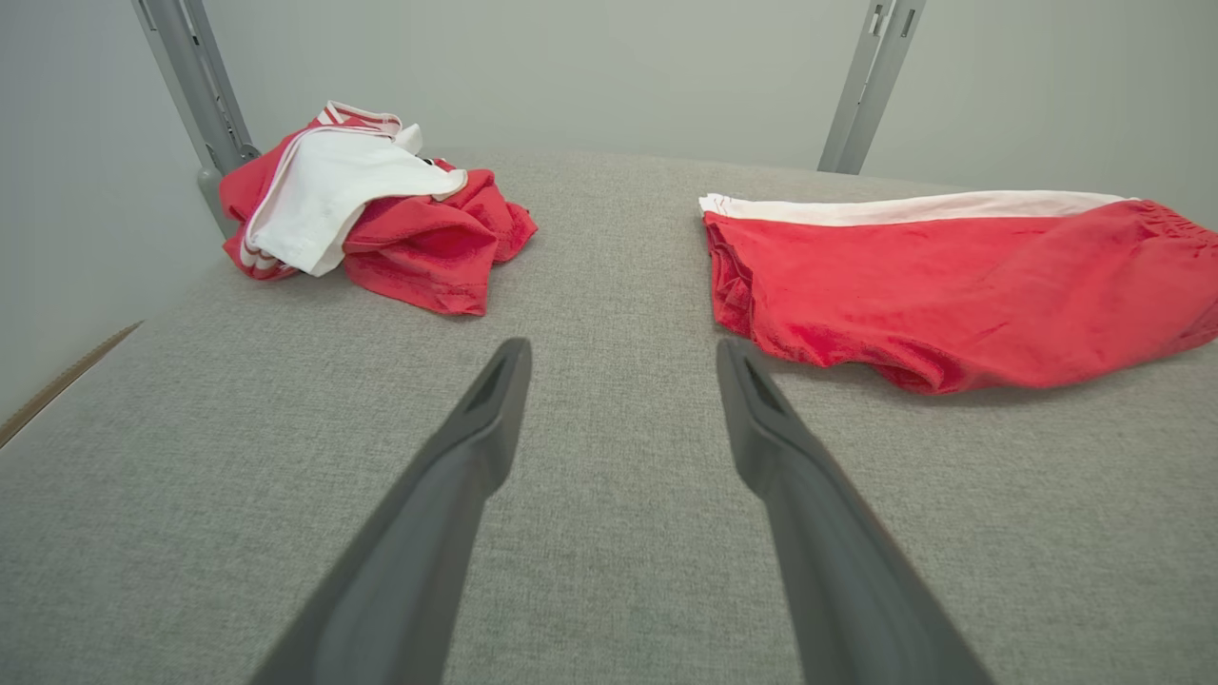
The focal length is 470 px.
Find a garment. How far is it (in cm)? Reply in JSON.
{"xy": [336, 201], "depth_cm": 24.1}
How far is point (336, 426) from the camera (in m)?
0.200
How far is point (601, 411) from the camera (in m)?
0.211
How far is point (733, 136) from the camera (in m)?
0.743
